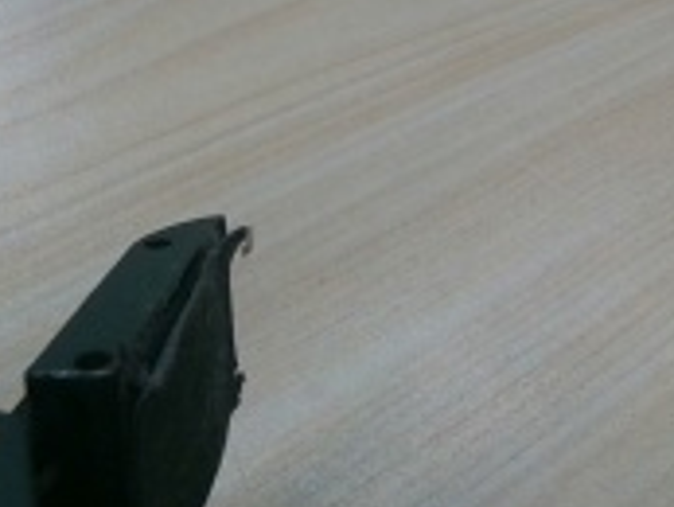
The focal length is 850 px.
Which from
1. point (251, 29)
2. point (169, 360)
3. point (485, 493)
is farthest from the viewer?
point (251, 29)

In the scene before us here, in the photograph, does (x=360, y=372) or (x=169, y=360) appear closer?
(x=169, y=360)

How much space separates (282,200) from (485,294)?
0.042 meters

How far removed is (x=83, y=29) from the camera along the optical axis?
0.625ft

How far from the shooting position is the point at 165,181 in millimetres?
165

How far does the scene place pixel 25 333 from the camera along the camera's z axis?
0.143 meters

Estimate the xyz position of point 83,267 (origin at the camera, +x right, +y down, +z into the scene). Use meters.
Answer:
(-0.044, 0.002, 0.152)

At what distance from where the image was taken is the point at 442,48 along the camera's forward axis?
0.192 metres

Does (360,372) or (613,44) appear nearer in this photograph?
(360,372)

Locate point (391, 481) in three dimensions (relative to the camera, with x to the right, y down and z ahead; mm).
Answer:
(9, 35, 130)

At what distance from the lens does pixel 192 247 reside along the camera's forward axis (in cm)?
9.3

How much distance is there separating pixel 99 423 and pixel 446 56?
0.141 metres

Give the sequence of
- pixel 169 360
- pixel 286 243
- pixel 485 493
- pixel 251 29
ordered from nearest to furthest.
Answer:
1. pixel 169 360
2. pixel 485 493
3. pixel 286 243
4. pixel 251 29

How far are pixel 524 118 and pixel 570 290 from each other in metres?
0.045

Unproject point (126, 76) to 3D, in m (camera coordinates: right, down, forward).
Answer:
(-0.044, -0.038, 0.182)

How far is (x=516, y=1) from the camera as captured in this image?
205mm

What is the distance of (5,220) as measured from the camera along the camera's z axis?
157 mm

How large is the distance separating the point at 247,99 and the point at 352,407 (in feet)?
0.242

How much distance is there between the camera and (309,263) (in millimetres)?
154

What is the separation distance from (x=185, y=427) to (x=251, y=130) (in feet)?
0.328

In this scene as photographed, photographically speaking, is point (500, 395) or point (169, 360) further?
point (500, 395)

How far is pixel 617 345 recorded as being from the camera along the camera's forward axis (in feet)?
0.480

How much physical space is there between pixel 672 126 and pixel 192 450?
0.138 m
